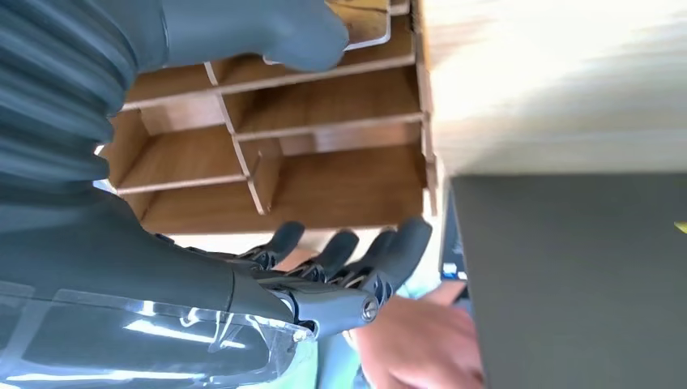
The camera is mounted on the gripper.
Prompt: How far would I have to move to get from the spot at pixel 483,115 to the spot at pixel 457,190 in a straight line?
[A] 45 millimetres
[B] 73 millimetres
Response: B

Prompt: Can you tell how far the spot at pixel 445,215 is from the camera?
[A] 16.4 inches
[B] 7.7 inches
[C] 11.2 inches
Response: A

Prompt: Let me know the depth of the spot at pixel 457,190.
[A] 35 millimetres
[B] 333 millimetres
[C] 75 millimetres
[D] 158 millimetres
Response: B

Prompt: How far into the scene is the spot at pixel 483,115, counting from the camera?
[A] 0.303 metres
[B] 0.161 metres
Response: A

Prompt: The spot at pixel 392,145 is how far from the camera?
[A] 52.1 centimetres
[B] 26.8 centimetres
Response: B

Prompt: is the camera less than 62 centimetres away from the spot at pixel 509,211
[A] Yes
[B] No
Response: A

